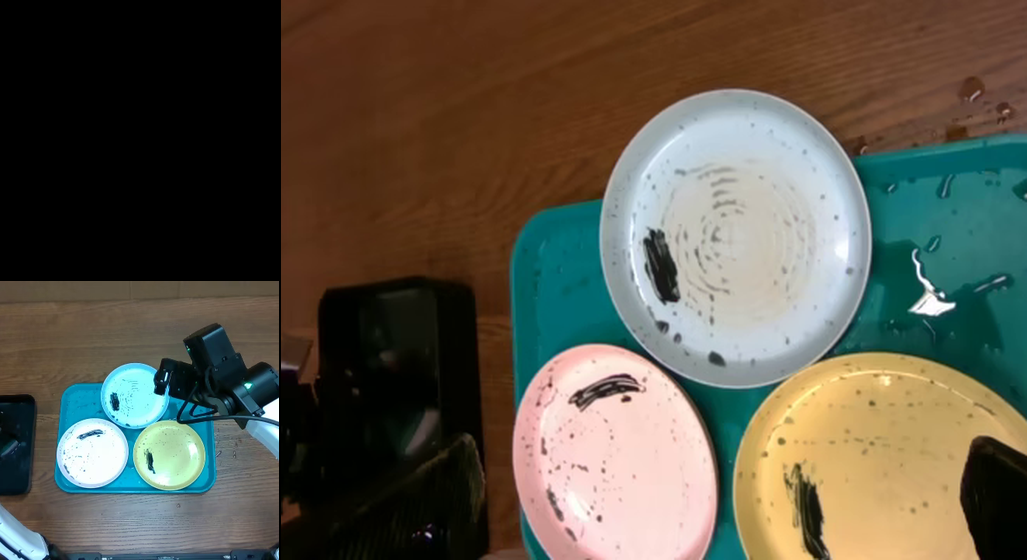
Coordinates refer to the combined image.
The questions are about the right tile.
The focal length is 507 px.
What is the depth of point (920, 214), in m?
0.294
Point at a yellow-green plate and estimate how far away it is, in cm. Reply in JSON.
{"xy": [895, 458], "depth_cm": 29.5}
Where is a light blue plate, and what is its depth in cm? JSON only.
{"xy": [738, 234], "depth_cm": 33.1}
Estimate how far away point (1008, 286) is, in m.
0.274
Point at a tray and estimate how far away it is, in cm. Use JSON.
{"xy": [1004, 313], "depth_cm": 27.5}
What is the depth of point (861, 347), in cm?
30.8
